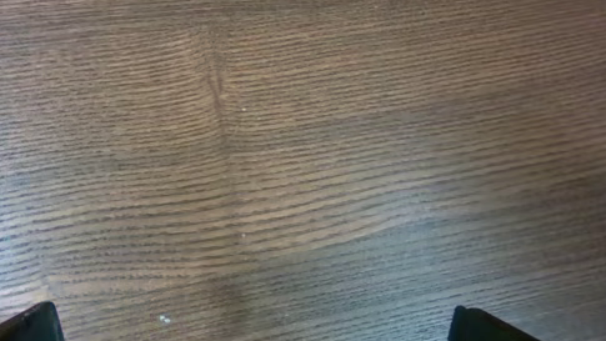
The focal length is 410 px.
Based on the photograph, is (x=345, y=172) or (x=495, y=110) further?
(x=495, y=110)

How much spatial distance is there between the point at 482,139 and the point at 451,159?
0.02 metres

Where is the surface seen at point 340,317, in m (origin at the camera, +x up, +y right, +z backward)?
(-0.062, 0.015, -0.172)

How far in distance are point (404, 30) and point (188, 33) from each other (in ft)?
0.33

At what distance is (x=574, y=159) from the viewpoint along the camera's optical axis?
210 mm

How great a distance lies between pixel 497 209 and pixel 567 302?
0.183 feet

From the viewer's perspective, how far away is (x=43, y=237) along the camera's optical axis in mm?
146

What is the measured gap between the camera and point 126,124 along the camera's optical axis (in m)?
0.16

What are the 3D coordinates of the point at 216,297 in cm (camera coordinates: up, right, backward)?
(-5.1, -3.5, -16.0)

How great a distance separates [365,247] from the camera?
7.02 inches

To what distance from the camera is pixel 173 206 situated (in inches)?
6.28

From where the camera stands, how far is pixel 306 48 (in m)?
0.18

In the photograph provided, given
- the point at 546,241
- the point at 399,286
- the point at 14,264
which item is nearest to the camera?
the point at 14,264

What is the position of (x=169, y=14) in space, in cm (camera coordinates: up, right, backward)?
(6.7, -5.7, -16.8)

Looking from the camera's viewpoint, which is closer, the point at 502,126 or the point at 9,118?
the point at 9,118

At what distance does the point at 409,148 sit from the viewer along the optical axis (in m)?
0.19

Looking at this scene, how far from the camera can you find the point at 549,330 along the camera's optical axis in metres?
0.20

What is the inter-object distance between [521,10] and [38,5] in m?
0.23

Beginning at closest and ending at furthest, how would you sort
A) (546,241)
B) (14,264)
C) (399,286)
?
(14,264) < (399,286) < (546,241)

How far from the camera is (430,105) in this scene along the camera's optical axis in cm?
19.4

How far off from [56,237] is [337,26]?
0.15 m

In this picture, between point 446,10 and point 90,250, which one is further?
point 446,10

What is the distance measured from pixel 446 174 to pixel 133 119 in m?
0.14
